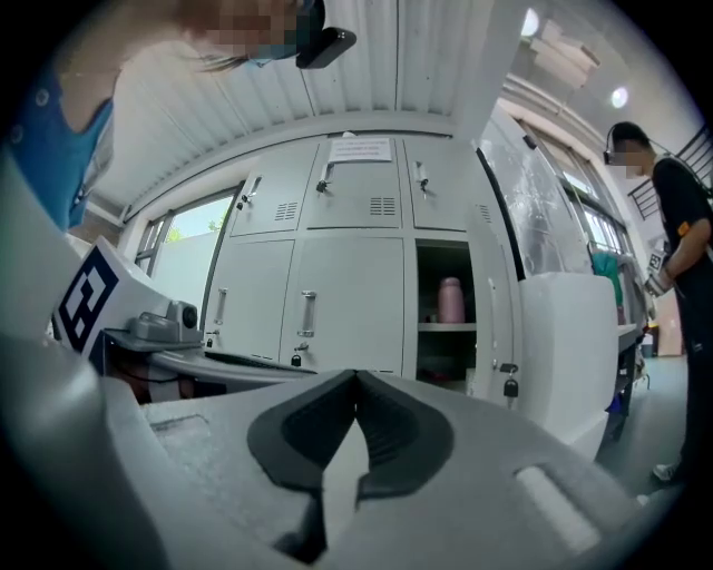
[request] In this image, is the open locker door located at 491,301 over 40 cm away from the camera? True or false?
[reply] False.
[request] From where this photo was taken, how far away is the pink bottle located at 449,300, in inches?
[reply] About 18 in.
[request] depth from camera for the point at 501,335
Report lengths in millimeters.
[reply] About 240 mm.
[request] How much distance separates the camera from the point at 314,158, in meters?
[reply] About 0.53 m.
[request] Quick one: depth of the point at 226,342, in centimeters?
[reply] About 39 cm.
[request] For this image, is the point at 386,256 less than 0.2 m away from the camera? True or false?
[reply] False.
